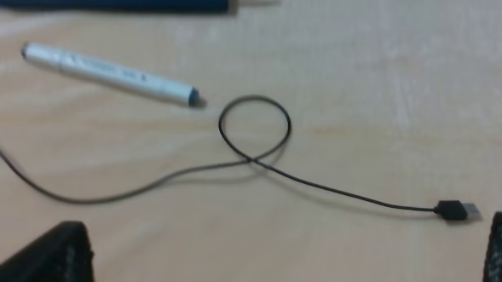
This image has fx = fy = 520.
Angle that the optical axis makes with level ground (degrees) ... 59
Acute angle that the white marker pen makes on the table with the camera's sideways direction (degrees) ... 17
